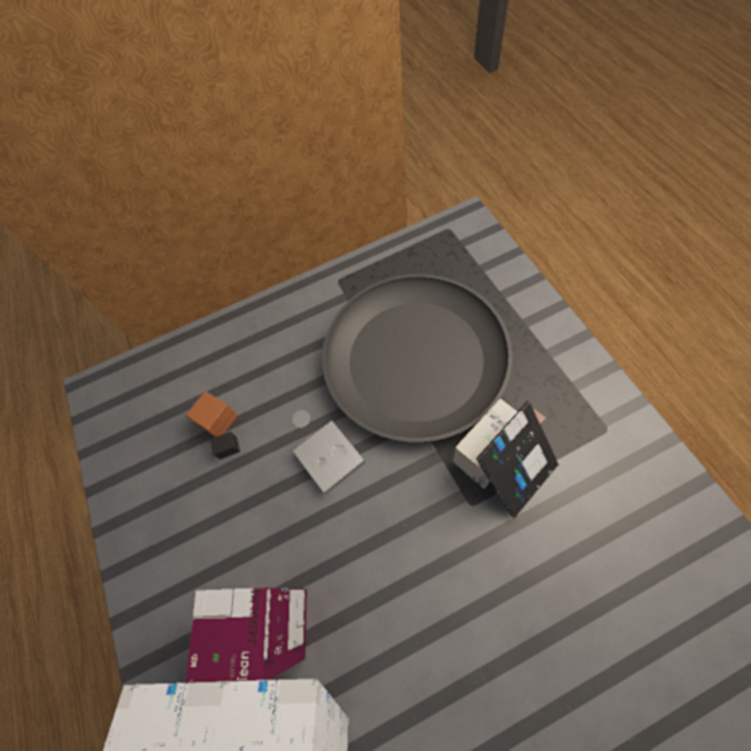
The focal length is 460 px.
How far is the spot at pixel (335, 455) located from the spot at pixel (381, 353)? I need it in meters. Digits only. 0.160
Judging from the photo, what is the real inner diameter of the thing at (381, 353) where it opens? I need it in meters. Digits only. 0.245
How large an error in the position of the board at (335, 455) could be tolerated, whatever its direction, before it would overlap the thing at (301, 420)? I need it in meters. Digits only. 0.022
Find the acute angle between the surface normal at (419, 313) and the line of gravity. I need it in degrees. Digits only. 0
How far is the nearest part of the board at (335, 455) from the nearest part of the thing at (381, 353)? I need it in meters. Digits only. 0.020
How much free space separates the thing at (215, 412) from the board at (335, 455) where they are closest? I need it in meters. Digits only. 0.102
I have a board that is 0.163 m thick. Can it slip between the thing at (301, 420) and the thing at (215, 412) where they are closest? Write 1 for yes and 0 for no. 0
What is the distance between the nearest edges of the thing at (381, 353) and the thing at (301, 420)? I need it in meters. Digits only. 0.044
